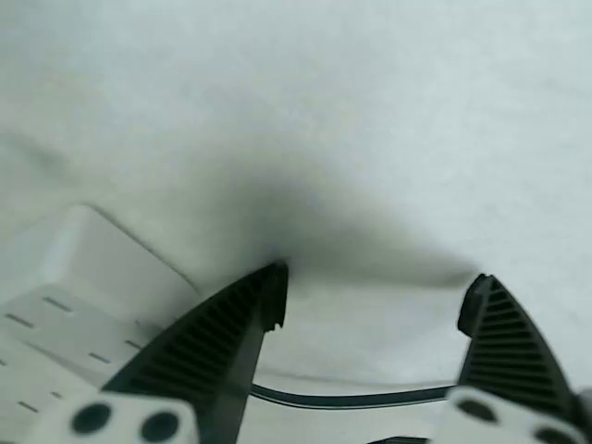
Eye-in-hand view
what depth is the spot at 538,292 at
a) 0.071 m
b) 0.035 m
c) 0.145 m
c) 0.145 m
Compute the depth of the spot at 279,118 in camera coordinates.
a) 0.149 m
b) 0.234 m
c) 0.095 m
c) 0.095 m
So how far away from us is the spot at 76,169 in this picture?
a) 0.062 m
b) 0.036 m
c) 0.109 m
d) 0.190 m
c) 0.109 m
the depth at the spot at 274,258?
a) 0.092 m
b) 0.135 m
b) 0.135 m
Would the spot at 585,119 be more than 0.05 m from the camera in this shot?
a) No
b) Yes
b) Yes
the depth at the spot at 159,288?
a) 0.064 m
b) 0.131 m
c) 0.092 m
b) 0.131 m
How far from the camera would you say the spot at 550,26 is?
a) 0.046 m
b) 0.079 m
b) 0.079 m
